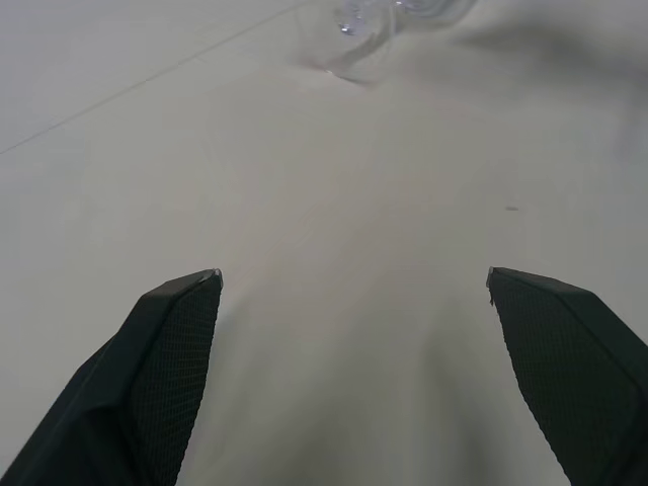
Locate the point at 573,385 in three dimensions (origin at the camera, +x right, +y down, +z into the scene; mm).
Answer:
(44, 25, 69)

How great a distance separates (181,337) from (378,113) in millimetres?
185

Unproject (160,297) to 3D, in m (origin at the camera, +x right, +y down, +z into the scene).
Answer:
(-0.031, 0.010, 0.076)

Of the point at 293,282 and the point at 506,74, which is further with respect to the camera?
the point at 506,74

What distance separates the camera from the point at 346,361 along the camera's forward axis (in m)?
0.131

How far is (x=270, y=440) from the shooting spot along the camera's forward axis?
0.105 meters

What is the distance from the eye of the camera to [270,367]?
0.124 m

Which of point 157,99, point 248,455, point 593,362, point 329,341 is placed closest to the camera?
point 593,362

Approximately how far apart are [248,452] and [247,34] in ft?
0.913

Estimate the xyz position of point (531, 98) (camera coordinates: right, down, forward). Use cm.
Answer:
(12.6, -8.9, 23.9)

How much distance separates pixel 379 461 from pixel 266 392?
0.037 meters

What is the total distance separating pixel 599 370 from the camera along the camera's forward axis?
0.064 meters

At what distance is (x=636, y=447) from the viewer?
0.189 ft

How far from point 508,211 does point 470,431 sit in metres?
0.102

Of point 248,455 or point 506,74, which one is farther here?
point 506,74

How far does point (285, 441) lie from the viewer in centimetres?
10.7

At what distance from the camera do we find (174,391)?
0.071m

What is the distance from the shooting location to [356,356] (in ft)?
0.434

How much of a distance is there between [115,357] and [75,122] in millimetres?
206

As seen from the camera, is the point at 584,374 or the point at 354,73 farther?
the point at 354,73

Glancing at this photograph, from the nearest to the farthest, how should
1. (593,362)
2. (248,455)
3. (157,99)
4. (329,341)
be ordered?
(593,362), (248,455), (329,341), (157,99)

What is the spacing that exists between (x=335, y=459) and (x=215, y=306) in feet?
0.176

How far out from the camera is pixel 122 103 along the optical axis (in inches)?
9.03
